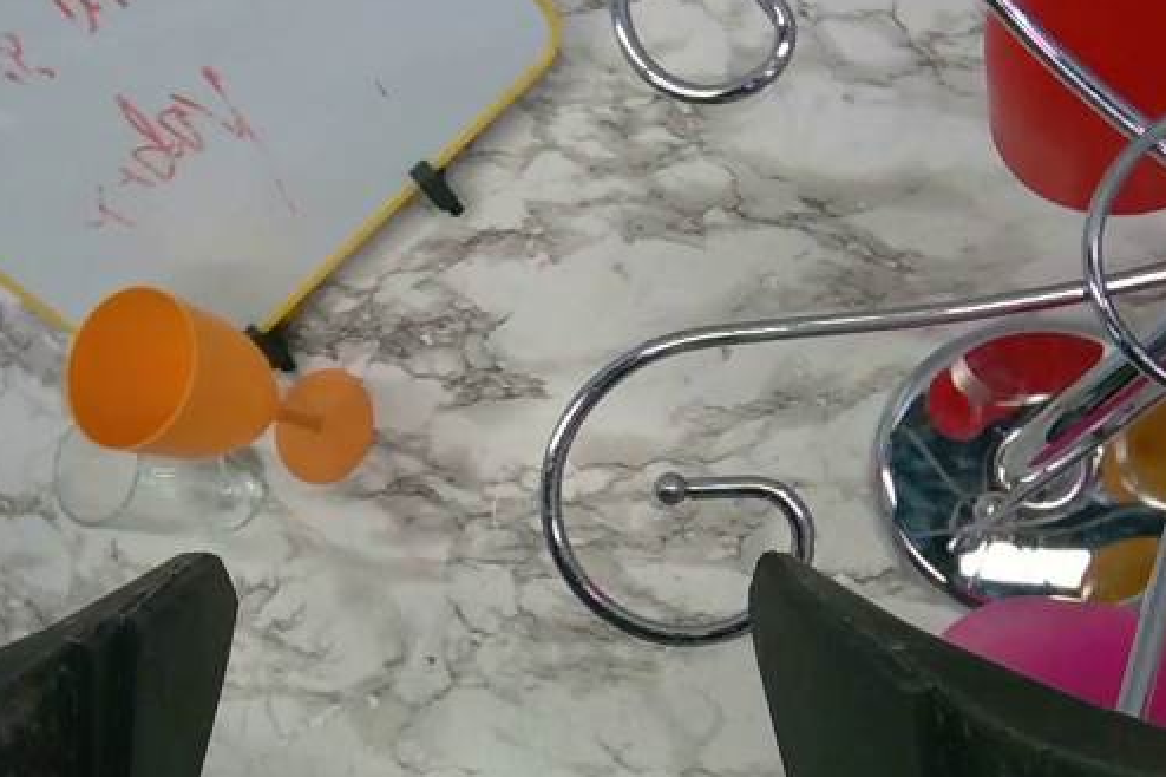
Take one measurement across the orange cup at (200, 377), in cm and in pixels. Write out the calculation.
Actual size ≈ 10.4 cm
Edges: (69, 360), (277, 387)
Size in the image = sqrt((277 - 69)^2 + (387 - 360)^2) = 210 px
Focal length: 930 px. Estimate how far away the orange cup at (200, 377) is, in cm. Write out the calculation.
Depth = focal length * actual size / size in the image = 930 * 10.4 / 210 = 46.1 cm
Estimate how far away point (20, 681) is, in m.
0.09
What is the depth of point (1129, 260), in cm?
43.5
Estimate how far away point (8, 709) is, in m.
0.09
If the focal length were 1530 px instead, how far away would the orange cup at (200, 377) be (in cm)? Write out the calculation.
Depth = focal length * actual size / size in the image = 1530 * 10.4 / 210 = 75.8 cm
